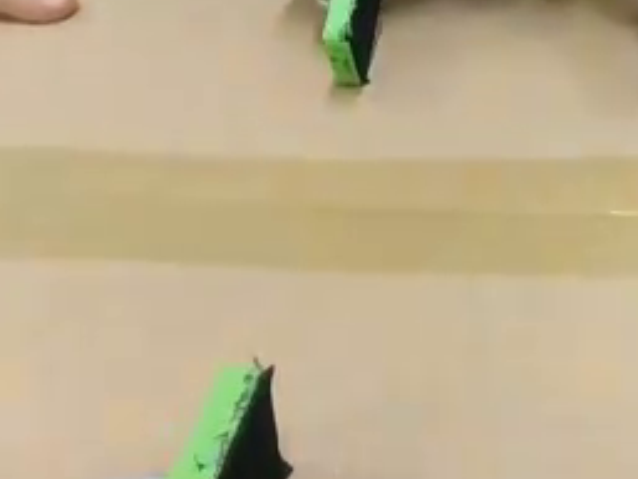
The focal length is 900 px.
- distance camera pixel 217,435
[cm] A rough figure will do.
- 13 centimetres
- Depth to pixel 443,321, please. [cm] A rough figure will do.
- 17 centimetres
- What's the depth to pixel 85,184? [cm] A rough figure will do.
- 23 centimetres
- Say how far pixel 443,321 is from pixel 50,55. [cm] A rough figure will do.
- 18 centimetres
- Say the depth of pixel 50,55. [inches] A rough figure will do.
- 11 inches
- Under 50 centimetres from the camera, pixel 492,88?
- Yes
